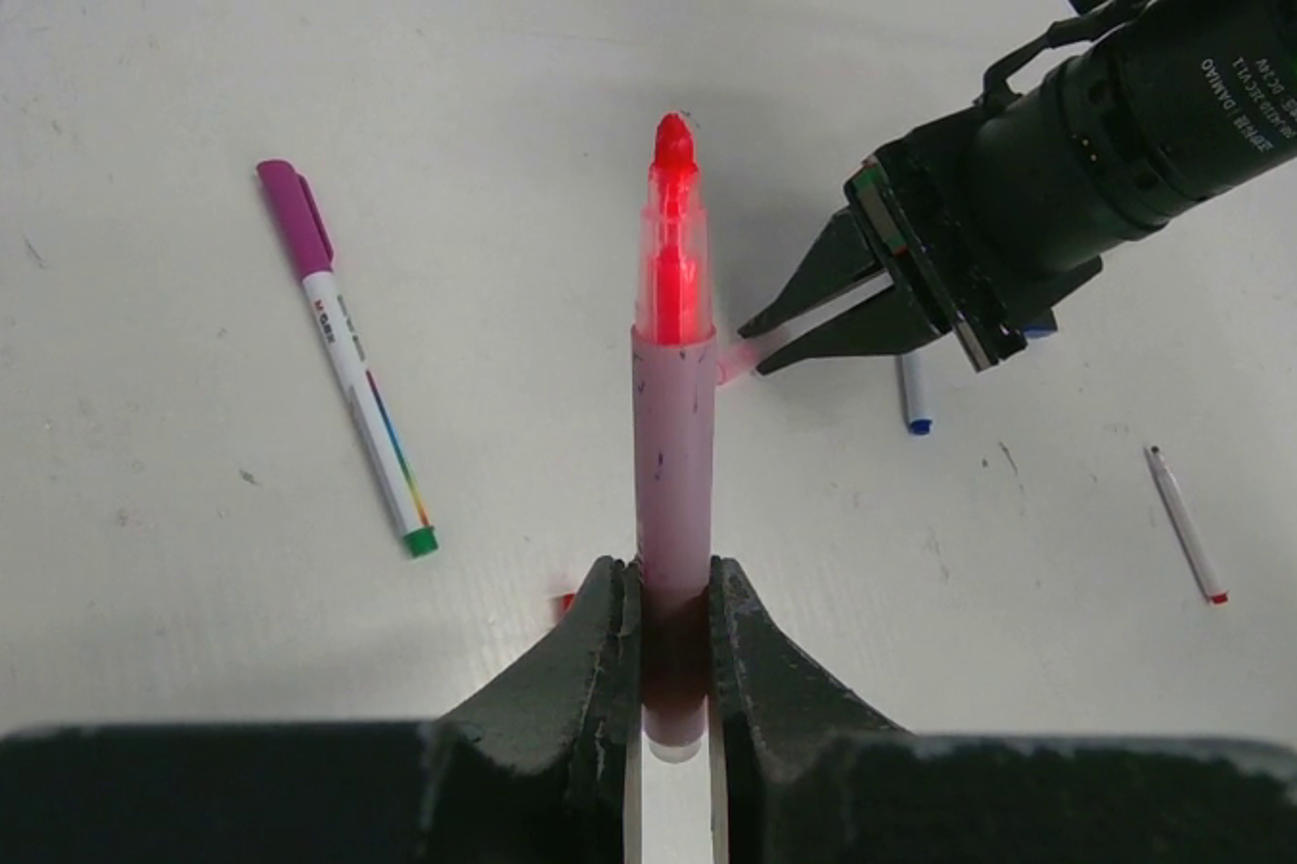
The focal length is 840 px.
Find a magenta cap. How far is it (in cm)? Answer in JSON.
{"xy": [292, 200], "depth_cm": 27.4}
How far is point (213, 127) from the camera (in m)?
0.278
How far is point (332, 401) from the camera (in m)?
0.272
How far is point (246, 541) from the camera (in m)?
0.251
